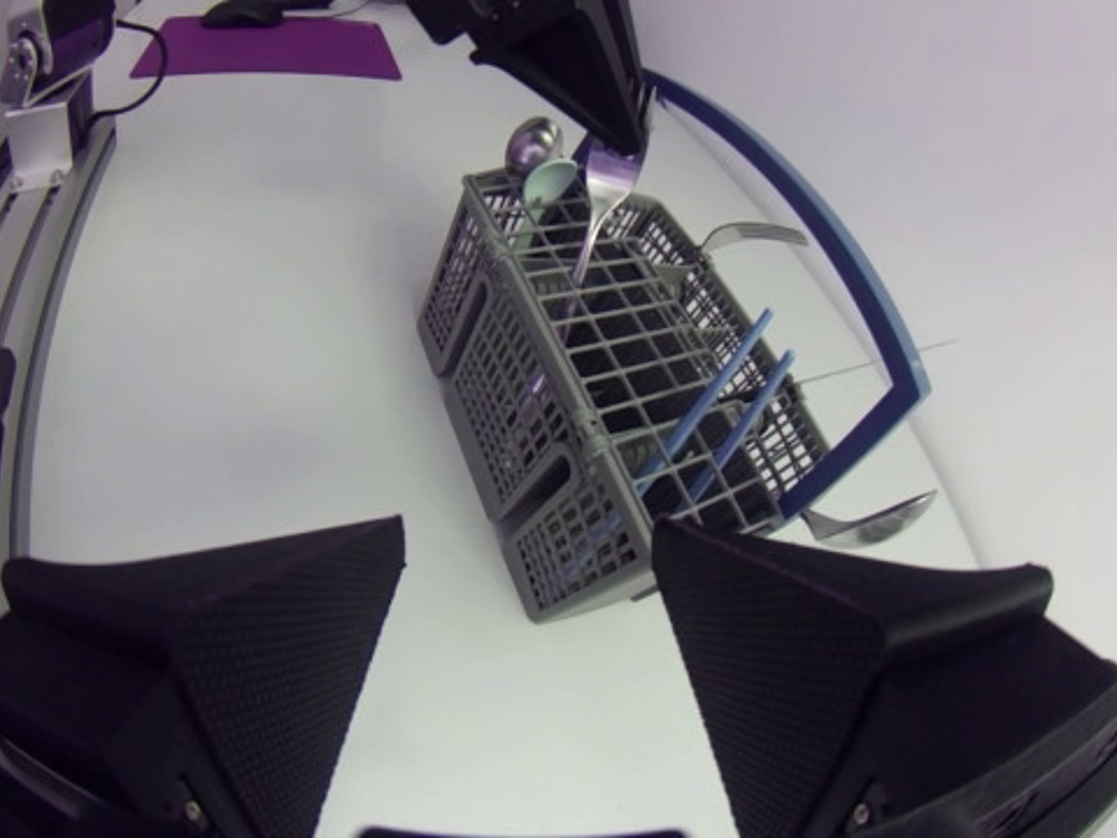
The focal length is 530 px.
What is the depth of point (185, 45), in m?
0.46
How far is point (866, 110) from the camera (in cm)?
58.4
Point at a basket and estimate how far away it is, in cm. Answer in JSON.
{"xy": [573, 368], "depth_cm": 20.8}
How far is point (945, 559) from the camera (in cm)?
46.0
